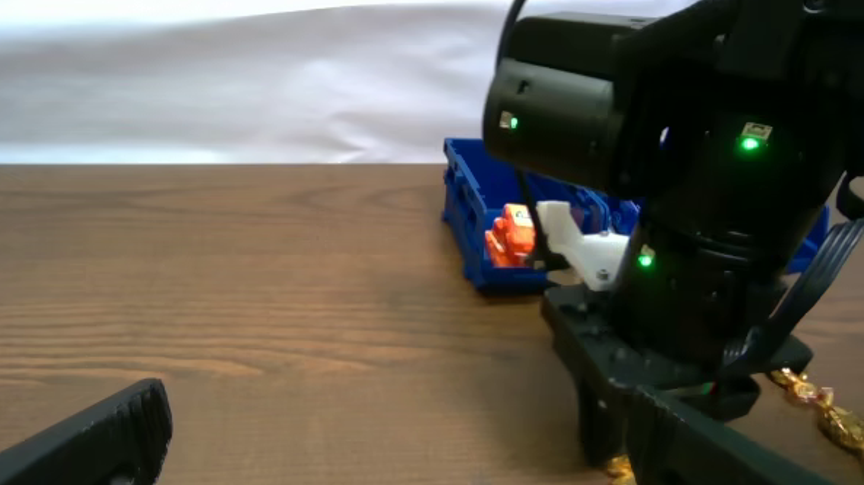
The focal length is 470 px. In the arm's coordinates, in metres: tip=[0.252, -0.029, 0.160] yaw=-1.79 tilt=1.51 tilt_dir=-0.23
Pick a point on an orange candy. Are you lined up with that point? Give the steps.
Orange candy: at (513, 238)
Where the gripper would land if lowered straight down: below the image
Error right in the image ≈ 0.095 m
Error up in the image ≈ 0.281 m
Image right, in the arm's axes = (cos(yaw), sin(yaw)) = (cos(-1.79), sin(-1.79)) = (-0.217, -0.976)
Image up, in the arm's axes = (-sin(yaw), cos(yaw)) = (0.976, -0.217)
Move = error right * image right + error up * image up = 0.095 * (-0.217, -0.976) + 0.281 * (0.976, -0.217) = (0.254, -0.154) m
New position = tip + move = (0.252, -0.029) + (0.254, -0.154) = (0.506, -0.183) m
Distance to move = sqrt(0.254^2 + (-0.154)^2) = 0.297 m
Lined up (within 0.02 m)? 0.297 >= 0.02, so no
